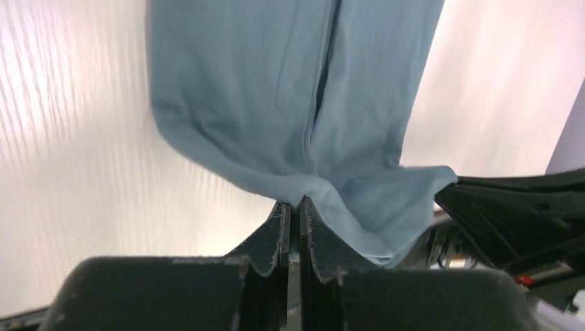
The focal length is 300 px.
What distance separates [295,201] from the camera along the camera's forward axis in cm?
13.3

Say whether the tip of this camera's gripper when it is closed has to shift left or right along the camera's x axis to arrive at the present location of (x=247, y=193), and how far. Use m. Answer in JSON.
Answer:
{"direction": "left", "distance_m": 0.040}

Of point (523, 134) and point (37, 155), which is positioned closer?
point (37, 155)

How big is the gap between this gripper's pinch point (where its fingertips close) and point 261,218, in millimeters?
120

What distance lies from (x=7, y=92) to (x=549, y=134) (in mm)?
727

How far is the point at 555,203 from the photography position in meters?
0.19

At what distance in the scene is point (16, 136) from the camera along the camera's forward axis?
0.16 metres

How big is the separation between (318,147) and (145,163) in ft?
0.44

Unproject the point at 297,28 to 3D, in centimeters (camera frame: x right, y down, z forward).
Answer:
(0.0, -10.2, 21.7)

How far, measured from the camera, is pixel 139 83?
17.9cm

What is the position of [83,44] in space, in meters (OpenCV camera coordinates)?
(-0.116, -0.067, 0.159)

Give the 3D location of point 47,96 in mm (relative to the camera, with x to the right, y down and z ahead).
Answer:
(-135, -39, 159)

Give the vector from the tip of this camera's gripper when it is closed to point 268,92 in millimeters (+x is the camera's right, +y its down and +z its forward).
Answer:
(-21, -73, 72)

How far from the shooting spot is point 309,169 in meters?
0.26

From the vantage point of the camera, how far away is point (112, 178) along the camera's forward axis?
0.19 metres

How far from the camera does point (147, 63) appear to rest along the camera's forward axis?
0.582ft

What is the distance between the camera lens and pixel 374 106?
11.15 inches

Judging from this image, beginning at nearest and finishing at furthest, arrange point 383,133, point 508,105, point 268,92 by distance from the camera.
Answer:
point 268,92 → point 383,133 → point 508,105

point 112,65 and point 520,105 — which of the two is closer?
point 112,65

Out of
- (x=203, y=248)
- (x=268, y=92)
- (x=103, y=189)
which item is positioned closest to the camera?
(x=103, y=189)

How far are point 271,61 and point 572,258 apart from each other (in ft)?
0.79

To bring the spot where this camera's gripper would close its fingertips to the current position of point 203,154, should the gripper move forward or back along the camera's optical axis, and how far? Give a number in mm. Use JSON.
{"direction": "forward", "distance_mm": 55}

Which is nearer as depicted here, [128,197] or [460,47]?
[128,197]

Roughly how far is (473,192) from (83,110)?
0.27 m

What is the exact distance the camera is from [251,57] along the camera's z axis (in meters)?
0.21

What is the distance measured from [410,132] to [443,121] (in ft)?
0.20

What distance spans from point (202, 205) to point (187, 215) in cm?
1.3
